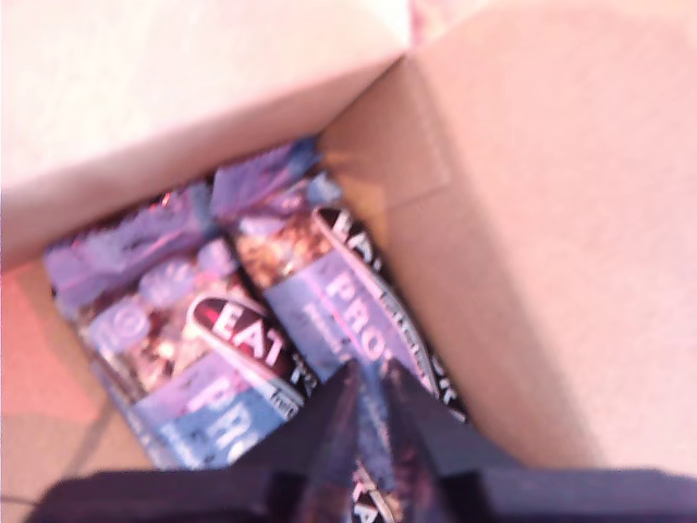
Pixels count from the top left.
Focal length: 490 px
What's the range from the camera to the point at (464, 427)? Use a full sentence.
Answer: Along the camera's viewing axis, the point at (464, 427) is 9.2 centimeters out.
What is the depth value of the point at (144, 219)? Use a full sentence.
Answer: Looking through the camera, the point at (144, 219) is about 12.5 centimeters away.
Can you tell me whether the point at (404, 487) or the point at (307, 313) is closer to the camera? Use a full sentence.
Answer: Comparing the point at (404, 487) and the point at (307, 313), the smaller distance from the camera belongs to the point at (404, 487).
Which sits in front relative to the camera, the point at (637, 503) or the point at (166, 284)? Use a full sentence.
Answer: Depth-wise, of the point at (637, 503) and the point at (166, 284), the nearer is the point at (637, 503).
